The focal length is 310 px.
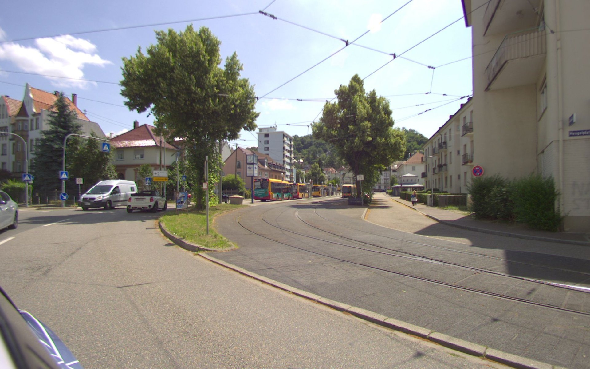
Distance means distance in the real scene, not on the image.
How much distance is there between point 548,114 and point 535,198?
355 centimetres

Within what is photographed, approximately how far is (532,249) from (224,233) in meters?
9.07

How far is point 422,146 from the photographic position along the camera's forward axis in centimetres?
5980

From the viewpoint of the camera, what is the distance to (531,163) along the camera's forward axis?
51.3 feet

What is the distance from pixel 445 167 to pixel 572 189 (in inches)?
1303

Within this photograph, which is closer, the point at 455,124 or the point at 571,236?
the point at 571,236

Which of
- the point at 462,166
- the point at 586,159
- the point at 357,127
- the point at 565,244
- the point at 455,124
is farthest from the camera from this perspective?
the point at 455,124

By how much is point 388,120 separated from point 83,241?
1165 inches

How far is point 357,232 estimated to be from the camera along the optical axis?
11.0 m

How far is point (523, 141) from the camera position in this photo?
15857mm

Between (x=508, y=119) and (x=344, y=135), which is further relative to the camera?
(x=344, y=135)

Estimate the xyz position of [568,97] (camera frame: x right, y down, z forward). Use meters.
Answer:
(9.99, -2.99, 11.04)

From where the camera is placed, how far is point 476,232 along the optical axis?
12068 mm

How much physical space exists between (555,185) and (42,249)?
53.6ft

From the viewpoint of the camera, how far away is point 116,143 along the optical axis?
42.9m

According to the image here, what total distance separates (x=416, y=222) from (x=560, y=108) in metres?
7.12

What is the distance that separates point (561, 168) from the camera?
1111 cm

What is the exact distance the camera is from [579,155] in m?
10.9

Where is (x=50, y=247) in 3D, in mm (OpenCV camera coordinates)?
(-6086, 1567, 7783)

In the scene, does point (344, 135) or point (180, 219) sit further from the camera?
point (344, 135)

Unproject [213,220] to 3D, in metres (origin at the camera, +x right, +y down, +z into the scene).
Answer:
(-3.91, 1.84, 15.60)

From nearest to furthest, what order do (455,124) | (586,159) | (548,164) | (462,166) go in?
(586,159), (548,164), (462,166), (455,124)

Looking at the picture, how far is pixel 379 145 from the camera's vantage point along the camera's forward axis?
30.6 metres
